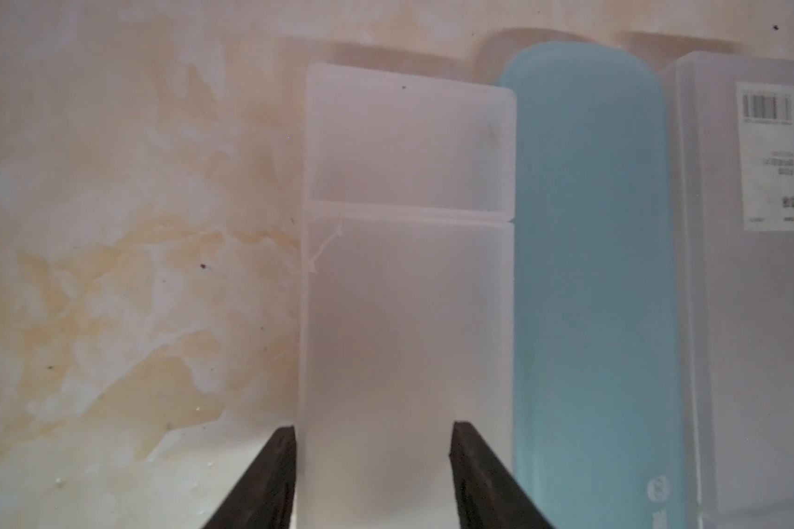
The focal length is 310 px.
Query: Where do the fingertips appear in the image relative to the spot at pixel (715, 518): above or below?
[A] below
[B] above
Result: B
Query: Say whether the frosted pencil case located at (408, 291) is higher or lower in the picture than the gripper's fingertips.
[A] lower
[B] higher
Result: B
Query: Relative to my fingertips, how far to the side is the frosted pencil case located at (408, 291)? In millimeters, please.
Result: Right by 13 millimeters.
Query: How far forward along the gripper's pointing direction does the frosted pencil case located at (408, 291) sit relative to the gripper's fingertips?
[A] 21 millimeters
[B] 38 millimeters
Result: B
